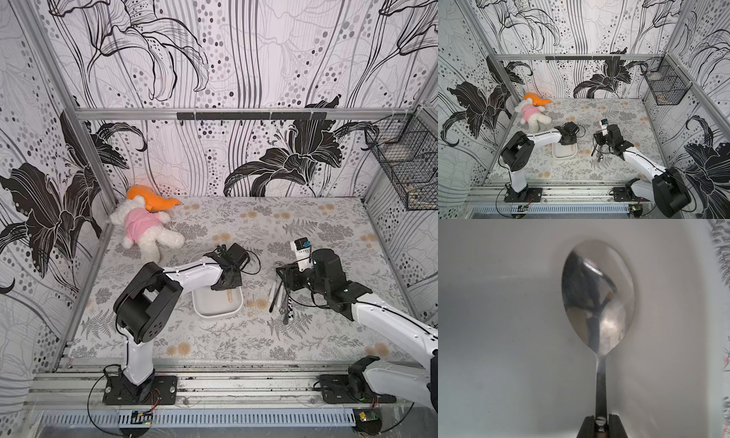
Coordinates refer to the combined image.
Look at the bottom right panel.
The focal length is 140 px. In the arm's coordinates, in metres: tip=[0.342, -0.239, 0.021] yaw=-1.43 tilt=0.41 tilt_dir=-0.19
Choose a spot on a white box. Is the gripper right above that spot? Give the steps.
White box: pixel (484, 346)
Spot straight below the gripper: (599, 421)
Offset right in the image ≈ -0.071 m
Offset up in the image ≈ 0.049 m
Image right, in the arm's axes = (cos(yaw), sin(yaw)) = (cos(-1.43), sin(-1.43)) = (0.140, -0.990)
Image up, in the arm's axes = (-sin(yaw), cos(yaw)) = (0.990, 0.140)
Move = offset right × image right + offset up × image up = -0.071 × (0.140, -0.990) + 0.049 × (0.990, 0.140) = (0.039, 0.077) m
Target = tip + move = (0.342, -0.239) + (0.039, 0.077) = (0.381, -0.162) m
Distance to move = √(0.039² + 0.077²) = 0.086 m
Lined up (within 0.02 m)? 0.086 ≥ 0.02, so no
